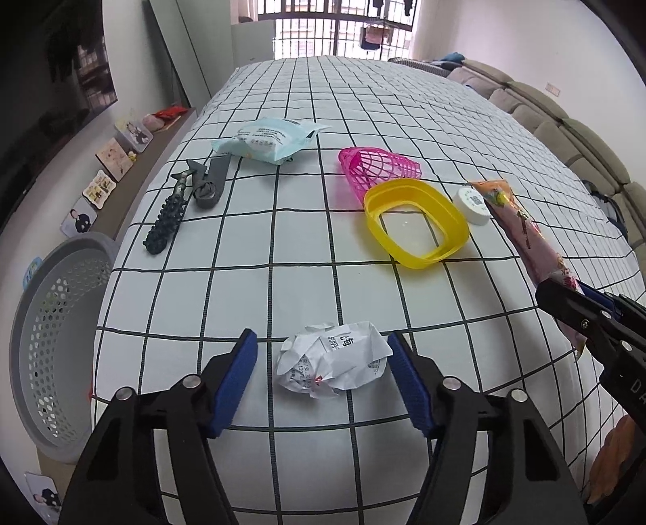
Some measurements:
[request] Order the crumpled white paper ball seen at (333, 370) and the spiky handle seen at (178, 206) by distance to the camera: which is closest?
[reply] The crumpled white paper ball is in front.
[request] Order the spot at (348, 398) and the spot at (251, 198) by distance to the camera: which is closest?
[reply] The spot at (348, 398) is in front.
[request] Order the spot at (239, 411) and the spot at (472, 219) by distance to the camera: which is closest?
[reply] The spot at (239, 411) is in front.
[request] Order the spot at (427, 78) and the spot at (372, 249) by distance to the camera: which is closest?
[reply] The spot at (372, 249) is in front.
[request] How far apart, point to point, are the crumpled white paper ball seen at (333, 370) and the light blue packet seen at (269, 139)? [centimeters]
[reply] Straight line: 17.6 cm.
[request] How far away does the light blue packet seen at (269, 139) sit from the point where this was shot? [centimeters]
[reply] That's 17.9 cm.
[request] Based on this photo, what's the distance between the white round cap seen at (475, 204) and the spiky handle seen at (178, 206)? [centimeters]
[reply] That's roughly 24.1 cm.
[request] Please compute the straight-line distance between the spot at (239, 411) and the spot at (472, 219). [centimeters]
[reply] approx 21.8 cm
